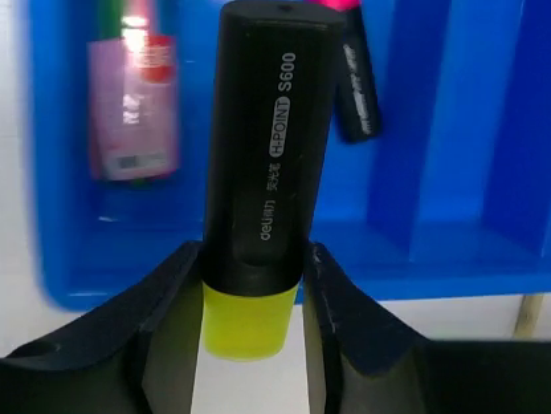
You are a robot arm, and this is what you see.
The z-distance from the camera to the green-ended highlighter at x=277, y=44 is ten centimetres.
